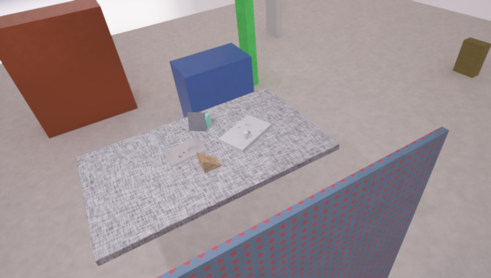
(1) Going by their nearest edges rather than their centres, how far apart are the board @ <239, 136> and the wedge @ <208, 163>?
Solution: 8 cm
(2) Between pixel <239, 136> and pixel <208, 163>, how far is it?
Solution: 20 cm
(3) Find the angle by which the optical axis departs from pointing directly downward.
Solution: 50°
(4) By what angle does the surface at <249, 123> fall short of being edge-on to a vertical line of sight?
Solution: 86°
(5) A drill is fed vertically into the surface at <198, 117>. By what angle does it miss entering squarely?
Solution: 71°
